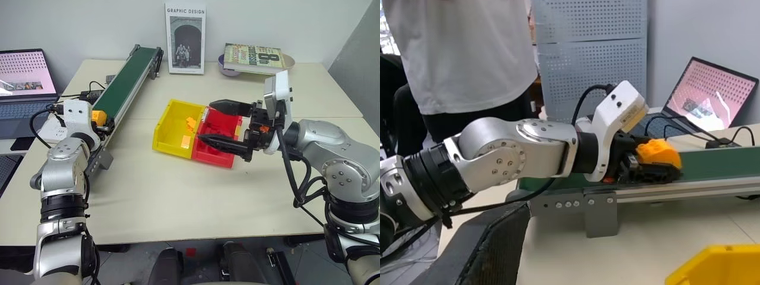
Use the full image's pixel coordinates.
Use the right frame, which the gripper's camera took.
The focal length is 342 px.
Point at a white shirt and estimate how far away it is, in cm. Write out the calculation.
Location: (471, 34)
Edges: (397, 45), (528, 29)
Apparent size = √((528 - 397)² + (45 - 29)²) = 132 px
Physical size ≈ 34.0 cm
Depth = focal length × physical size / apparent size = 342 × 34.0 / 132 = 88.1 cm
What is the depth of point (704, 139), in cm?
71.5
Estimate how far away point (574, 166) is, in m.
0.388
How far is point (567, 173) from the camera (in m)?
0.386
